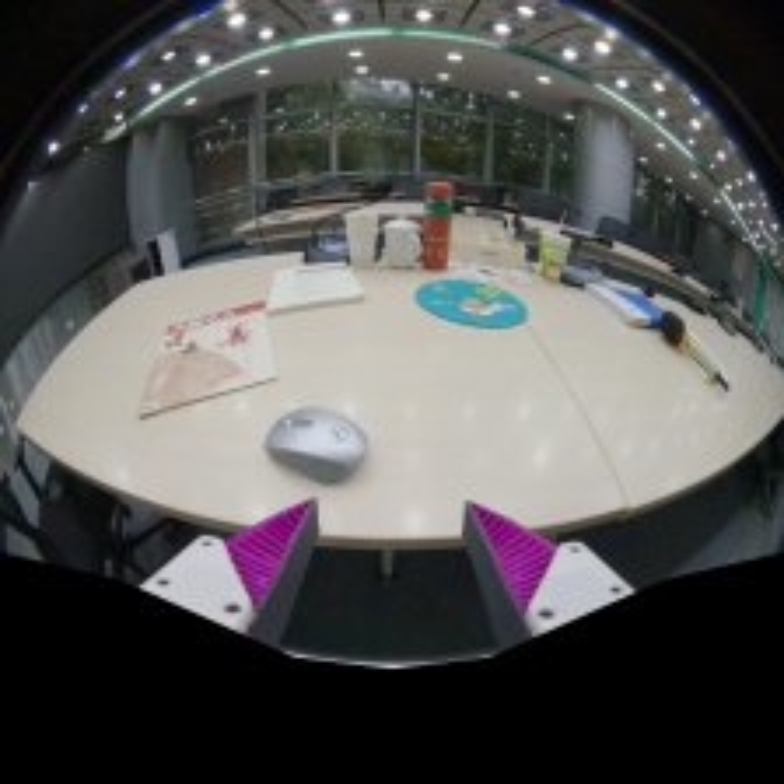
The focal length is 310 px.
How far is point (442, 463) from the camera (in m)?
0.27
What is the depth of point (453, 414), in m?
0.32
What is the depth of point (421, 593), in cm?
81.9
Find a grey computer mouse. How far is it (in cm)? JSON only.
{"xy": [323, 446], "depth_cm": 24.7}
